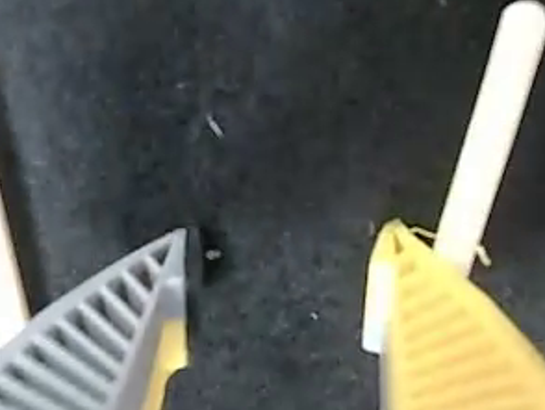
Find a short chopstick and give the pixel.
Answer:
(492,125)

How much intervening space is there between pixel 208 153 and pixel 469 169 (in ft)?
0.114

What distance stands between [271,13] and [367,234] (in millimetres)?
35

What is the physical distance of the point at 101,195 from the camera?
11.3 cm

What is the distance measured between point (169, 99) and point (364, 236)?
3.4cm

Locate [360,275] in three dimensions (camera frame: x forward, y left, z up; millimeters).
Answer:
(122, -13, -10)

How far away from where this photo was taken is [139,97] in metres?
0.106

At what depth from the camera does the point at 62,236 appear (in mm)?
116

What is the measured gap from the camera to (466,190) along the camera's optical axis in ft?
0.376

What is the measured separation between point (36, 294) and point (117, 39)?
0.041 meters

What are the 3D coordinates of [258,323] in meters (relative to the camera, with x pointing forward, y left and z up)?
(0.125, 0.002, -0.017)

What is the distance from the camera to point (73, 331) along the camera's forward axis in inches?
4.01

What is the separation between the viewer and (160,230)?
116 mm

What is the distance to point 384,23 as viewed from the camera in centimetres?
10.3

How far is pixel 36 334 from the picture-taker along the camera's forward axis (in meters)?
0.101
